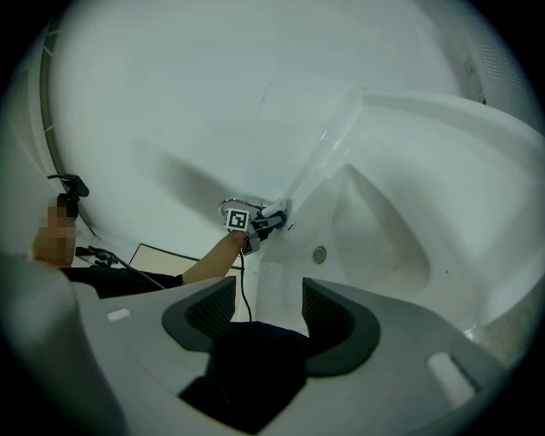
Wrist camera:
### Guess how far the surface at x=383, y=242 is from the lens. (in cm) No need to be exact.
Around 26 centimetres.

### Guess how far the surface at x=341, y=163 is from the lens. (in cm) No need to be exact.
Around 33 centimetres.

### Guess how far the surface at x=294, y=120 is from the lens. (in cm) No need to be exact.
Around 33 centimetres.

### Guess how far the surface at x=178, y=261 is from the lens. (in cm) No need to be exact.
Around 98 centimetres.

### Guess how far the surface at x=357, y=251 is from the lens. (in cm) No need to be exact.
Around 33 centimetres.

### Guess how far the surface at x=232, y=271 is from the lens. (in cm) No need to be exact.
Around 105 centimetres.

